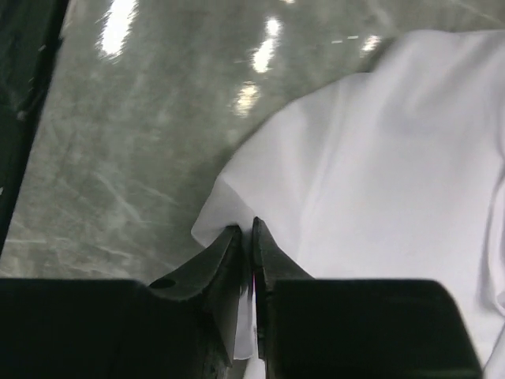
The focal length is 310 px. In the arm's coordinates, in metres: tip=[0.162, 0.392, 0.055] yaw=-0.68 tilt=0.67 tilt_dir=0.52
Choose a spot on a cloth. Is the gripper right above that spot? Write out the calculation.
Cloth: pixel (372, 179)
Going straight down, the gripper lands at: (247, 225)
Error right in the picture ~ 0.097 m
Error up in the picture ~ 0.008 m
Picture right, in the arm's axes = (cos(yaw), sin(yaw)) = (cos(-0.68), sin(-0.68)) = (0.778, -0.629)
Picture up, in the arm's axes = (-sin(yaw), cos(yaw)) = (0.629, 0.778)
Move = error right * picture right + error up * picture up = 0.097 * (0.778, -0.629) + 0.008 * (0.629, 0.778) = (0.080, -0.055) m
Goal = tip + move = (0.162, 0.392) + (0.080, -0.055) = (0.242, 0.337) m
Length of the move = sqrt(0.080**2 + (-0.055)**2) = 0.097 m
Lined up (within 0.02 m)? 0.097 >= 0.02, so no
